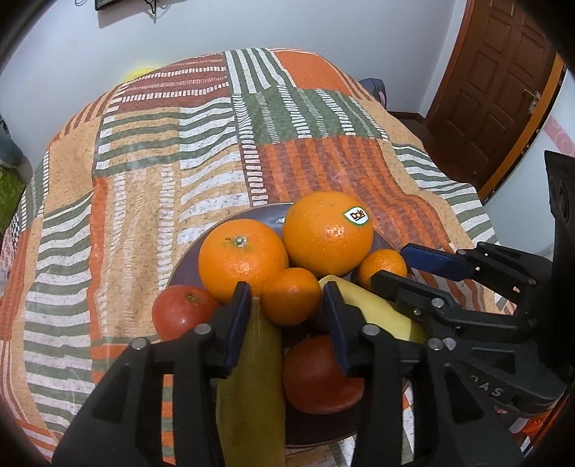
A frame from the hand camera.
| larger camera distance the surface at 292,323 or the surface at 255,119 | the surface at 255,119 |
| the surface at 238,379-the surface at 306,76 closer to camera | the surface at 238,379 |
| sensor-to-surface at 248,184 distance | 214 mm |
